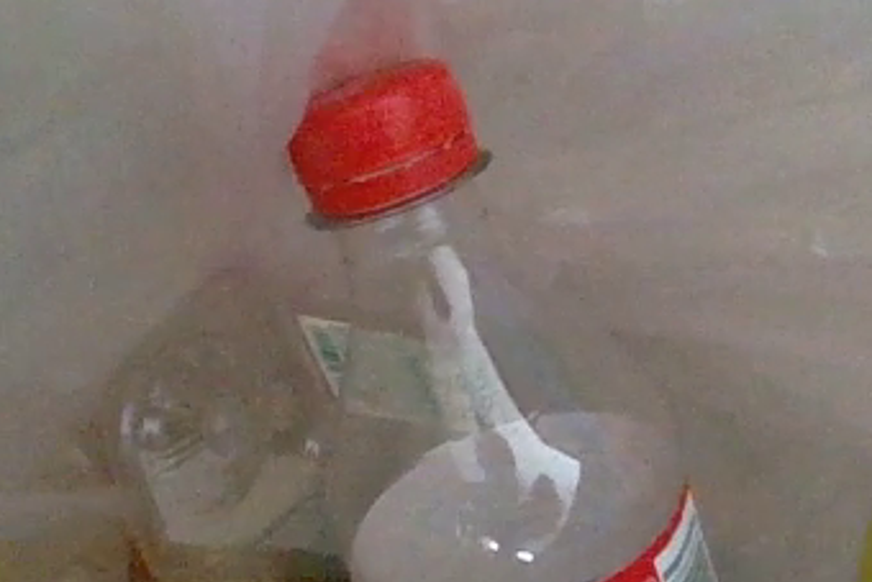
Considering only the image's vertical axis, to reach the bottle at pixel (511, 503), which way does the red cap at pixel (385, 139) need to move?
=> down
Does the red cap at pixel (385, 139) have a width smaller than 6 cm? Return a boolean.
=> true
